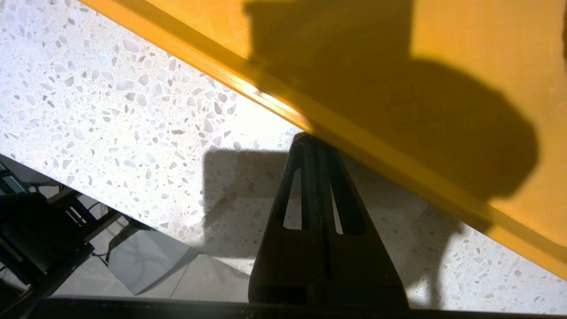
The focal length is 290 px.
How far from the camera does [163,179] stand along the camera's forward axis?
14.6cm

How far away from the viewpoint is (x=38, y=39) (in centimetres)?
12.8

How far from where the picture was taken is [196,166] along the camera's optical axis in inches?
5.63

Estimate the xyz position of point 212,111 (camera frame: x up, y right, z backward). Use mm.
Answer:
(23, -34, -133)

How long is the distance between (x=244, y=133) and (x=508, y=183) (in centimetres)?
12.4

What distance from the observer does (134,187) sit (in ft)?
0.48

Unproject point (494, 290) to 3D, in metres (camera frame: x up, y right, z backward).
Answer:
(-0.069, 0.111, -0.149)

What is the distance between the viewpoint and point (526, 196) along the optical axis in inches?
5.19

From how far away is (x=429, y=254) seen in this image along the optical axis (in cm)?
14.8

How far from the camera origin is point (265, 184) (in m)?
0.14

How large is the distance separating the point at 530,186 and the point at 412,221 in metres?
0.05

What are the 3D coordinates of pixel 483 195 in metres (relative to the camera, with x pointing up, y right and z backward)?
(-0.016, 0.094, -0.133)

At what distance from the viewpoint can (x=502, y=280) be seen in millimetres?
147

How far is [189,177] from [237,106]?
0.148ft

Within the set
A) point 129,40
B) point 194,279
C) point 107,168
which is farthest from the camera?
point 194,279

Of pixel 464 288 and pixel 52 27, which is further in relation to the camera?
pixel 464 288

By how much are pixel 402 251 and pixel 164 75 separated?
14.7cm

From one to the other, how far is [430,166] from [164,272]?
2.877 ft

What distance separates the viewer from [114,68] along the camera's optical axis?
129mm

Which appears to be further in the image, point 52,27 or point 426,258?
point 426,258

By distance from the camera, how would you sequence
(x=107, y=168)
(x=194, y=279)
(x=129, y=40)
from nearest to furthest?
(x=129, y=40) → (x=107, y=168) → (x=194, y=279)

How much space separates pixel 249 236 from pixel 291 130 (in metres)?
0.06
